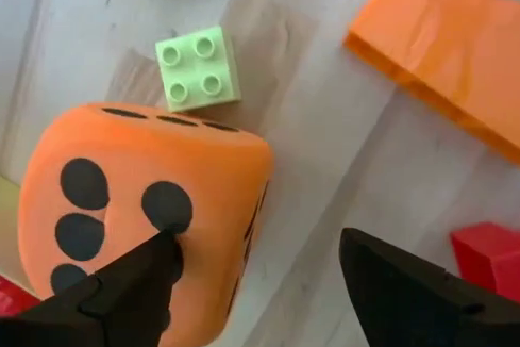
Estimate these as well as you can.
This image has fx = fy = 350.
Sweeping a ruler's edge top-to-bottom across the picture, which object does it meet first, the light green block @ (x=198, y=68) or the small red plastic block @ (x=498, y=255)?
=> the light green block
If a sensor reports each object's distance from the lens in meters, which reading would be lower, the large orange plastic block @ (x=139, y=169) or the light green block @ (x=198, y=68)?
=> the large orange plastic block
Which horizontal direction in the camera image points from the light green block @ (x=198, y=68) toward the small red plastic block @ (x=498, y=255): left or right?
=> right
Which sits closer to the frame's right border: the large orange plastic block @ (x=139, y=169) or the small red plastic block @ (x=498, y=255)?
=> the small red plastic block
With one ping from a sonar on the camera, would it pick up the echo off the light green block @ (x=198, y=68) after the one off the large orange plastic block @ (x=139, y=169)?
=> yes
